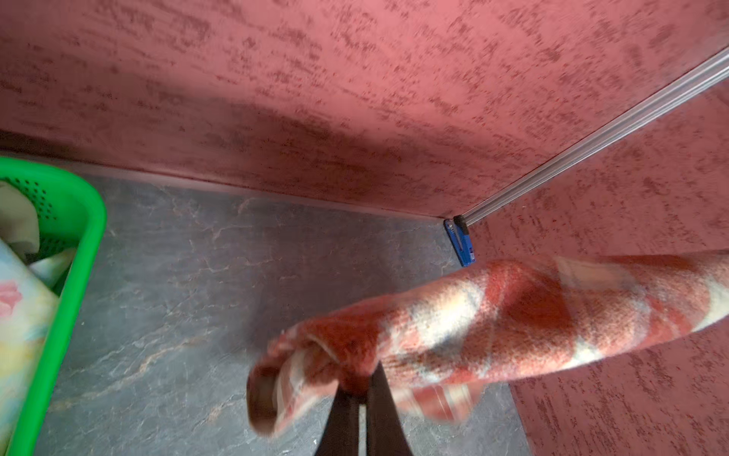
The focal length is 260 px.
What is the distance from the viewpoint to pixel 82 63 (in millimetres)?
299

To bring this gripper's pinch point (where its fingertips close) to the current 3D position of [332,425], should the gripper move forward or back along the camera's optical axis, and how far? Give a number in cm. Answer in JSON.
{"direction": "back", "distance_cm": 2.9}

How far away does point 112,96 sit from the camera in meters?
0.337

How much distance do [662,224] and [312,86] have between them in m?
0.745

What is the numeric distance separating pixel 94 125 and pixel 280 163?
265 millimetres

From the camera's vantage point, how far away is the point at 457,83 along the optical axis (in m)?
0.410

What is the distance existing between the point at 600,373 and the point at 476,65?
70.6cm

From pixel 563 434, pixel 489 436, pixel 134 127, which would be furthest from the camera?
pixel 563 434

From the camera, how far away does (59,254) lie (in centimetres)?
31.9

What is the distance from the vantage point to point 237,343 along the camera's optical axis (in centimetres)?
41.6

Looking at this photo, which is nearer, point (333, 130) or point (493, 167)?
point (333, 130)

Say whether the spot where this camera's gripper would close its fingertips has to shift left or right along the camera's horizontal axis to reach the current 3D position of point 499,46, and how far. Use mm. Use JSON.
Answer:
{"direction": "right", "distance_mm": 198}

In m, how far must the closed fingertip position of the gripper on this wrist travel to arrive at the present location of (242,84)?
0.384

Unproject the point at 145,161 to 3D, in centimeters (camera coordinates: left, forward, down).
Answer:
(37.8, 44.6, -10.5)

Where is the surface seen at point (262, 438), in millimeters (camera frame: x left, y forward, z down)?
(149, 382, 297)

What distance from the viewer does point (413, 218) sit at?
78.7cm

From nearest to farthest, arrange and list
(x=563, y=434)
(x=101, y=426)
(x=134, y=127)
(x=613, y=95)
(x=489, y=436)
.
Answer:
(x=101, y=426) < (x=134, y=127) < (x=613, y=95) < (x=489, y=436) < (x=563, y=434)

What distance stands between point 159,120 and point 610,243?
36.69 inches

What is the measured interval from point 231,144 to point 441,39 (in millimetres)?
361

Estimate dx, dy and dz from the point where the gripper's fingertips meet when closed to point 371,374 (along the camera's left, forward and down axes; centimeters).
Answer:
(-0.4, -1.1, -0.6)

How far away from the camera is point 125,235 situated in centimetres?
39.8

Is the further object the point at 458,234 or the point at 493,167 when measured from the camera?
the point at 458,234

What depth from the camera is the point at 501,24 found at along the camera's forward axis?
0.341 meters

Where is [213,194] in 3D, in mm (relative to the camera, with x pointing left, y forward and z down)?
(287, 495, -57)

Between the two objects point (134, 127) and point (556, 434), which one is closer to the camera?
point (134, 127)

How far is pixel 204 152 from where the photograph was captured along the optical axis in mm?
450

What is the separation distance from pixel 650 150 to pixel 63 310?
3.318 ft
